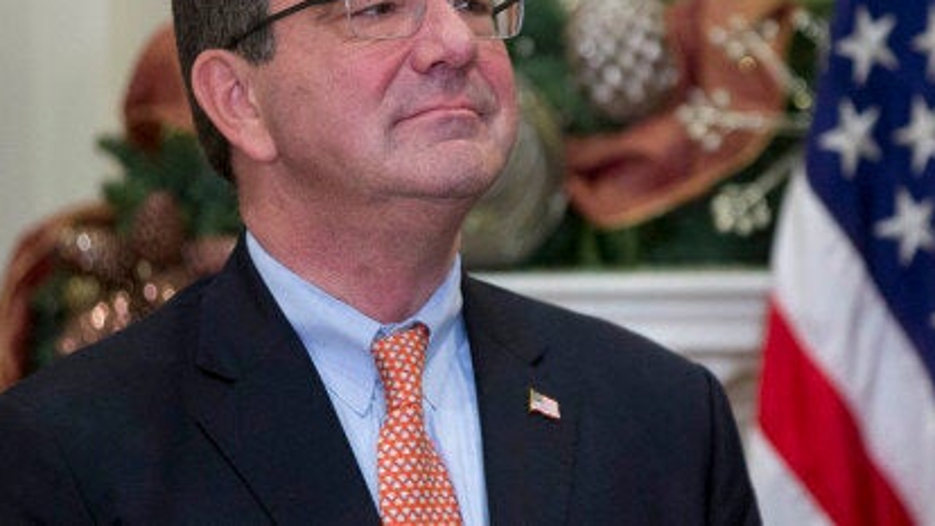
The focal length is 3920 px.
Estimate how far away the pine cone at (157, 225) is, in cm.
663.7
